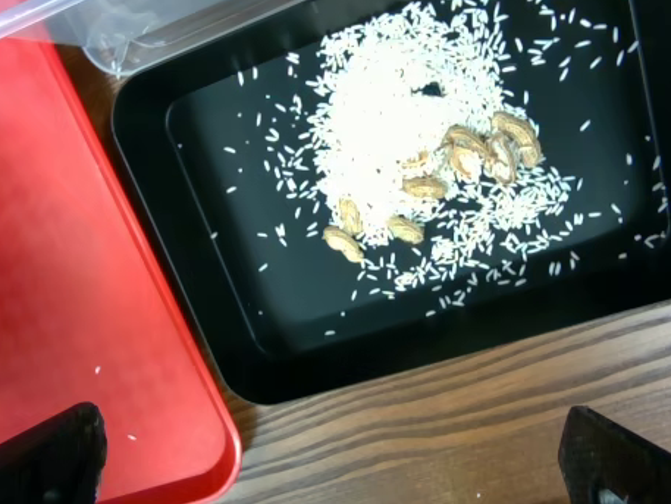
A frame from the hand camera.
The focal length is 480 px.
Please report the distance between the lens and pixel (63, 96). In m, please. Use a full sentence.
The camera sees pixel (63, 96) at a depth of 0.267 m.
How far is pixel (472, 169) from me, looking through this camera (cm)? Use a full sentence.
The distance between the lens and pixel (472, 169) is 25.6 cm.
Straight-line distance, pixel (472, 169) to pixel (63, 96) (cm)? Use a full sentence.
Taking depth into account, pixel (472, 169) and pixel (63, 96) are 23.2 cm apart.
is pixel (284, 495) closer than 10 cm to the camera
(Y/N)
N
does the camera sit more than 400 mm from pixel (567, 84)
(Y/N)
N
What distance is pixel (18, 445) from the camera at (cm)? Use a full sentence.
The depth of pixel (18, 445) is 7.2 cm.
